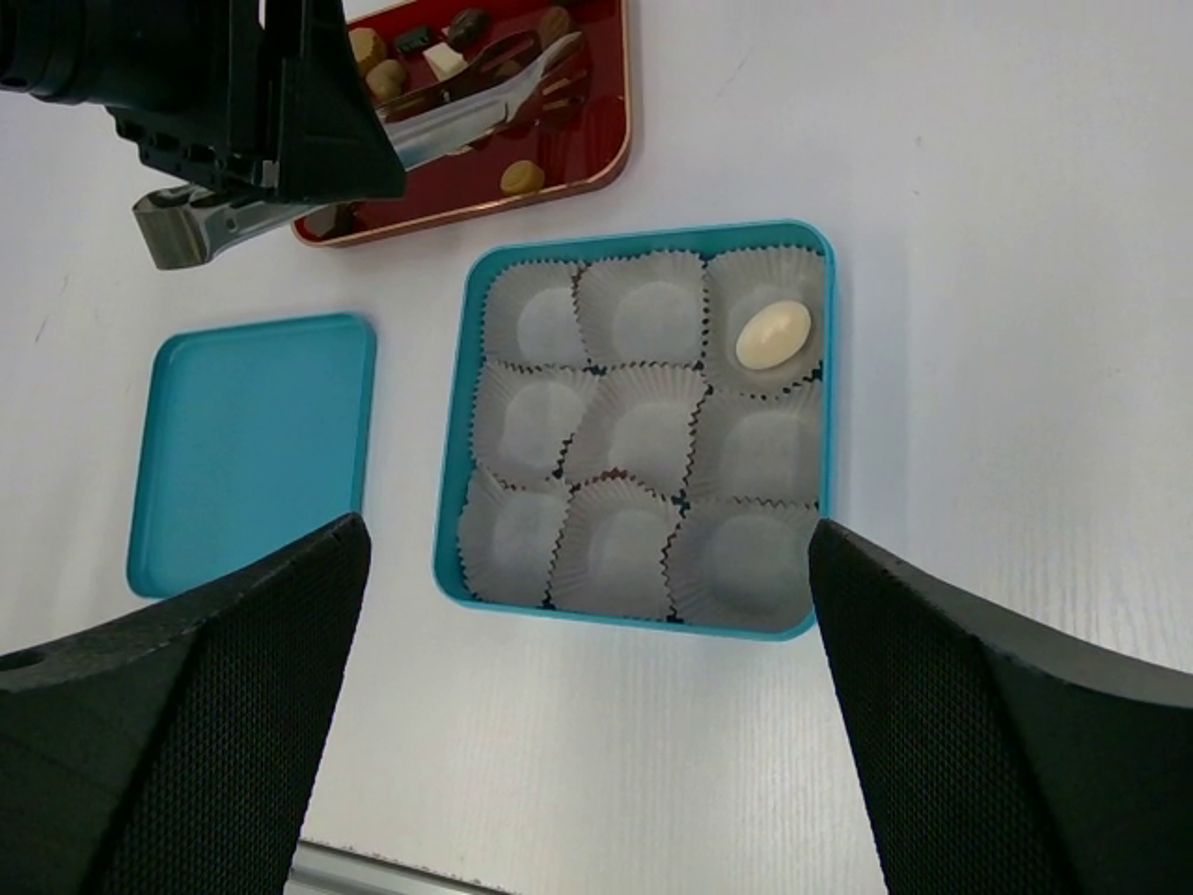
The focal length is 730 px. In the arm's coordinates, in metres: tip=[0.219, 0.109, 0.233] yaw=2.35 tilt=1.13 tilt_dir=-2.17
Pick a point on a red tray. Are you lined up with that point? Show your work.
Red tray: at (582, 153)
Spot straight below the gripper: (763, 577)
Offset right in the image ≈ -0.094 m
Offset up in the image ≈ 0.248 m
Image right, in the arm's axes = (cos(yaw), sin(yaw)) = (cos(2.35), sin(2.35)) = (-0.703, 0.711)
Image up, in the arm's axes = (-sin(yaw), cos(yaw)) = (-0.711, -0.703)
Move = offset right · image right + offset up · image up = -0.094 · (-0.703, 0.711) + 0.248 · (-0.711, -0.703) = (-0.110, -0.241) m
Target = tip + move = (0.219, 0.109) + (-0.110, -0.241) = (0.109, -0.132) m
Length of the move = √((-0.110)² + (-0.241)²) = 0.265 m
Lined up (within 0.02 m)? 0.265 ≥ 0.02, so no
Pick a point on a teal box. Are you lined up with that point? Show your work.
Teal box: at (705, 241)
Spot straight below the gripper: (763, 577)
Offset right in the image ≈ -0.014 m
Offset up in the image ≈ 0.159 m
Image right, in the arm's axes = (cos(yaw), sin(yaw)) = (cos(2.35), sin(2.35)) = (-0.703, 0.711)
Image up, in the arm's axes = (-sin(yaw), cos(yaw)) = (-0.711, -0.703)
Move = offset right · image right + offset up · image up = -0.014 · (-0.703, 0.711) + 0.159 · (-0.711, -0.703) = (-0.103, -0.122) m
Target = tip + move = (0.219, 0.109) + (-0.103, -0.122) = (0.116, -0.013) m
Length of the move = √((-0.103)² + (-0.122)²) = 0.160 m
Lined up (within 0.02 m)? 0.160 ≥ 0.02, so no
